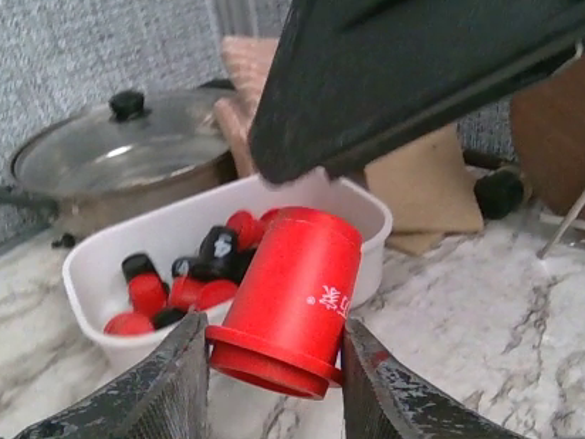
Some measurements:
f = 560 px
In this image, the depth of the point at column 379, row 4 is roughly 11.2 centimeters.
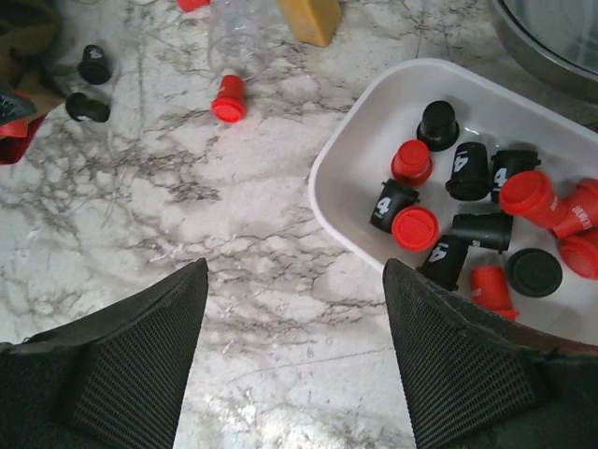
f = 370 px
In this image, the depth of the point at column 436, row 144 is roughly 32.0 centimeters.
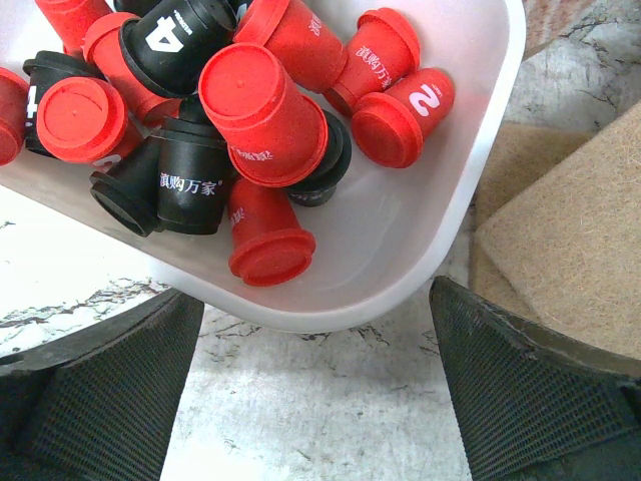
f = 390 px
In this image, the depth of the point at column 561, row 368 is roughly 6.9 centimeters.
